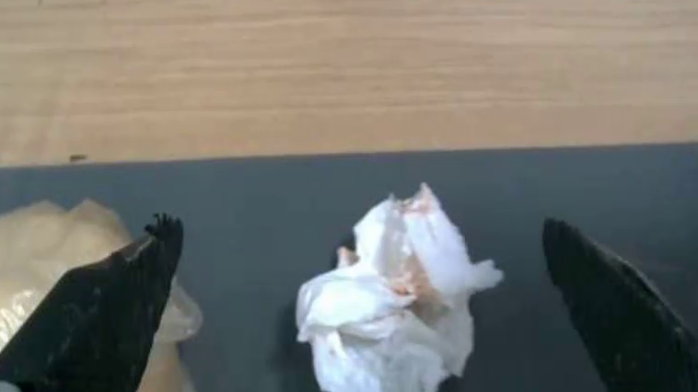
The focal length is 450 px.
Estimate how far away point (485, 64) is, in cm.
28.0
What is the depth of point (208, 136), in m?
0.22
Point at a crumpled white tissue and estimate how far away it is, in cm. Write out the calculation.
Location: (392, 317)
Opposite edges: (296, 314), (451, 376)
Apparent span = sqrt((451 - 296)^2 + (376 - 314)^2) = 167 px
Physical span ≈ 5.4 cm
Distance = focal length * physical span / apparent span = 450 * 5.4 / 167 = 14.6 cm
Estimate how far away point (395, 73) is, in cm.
26.5
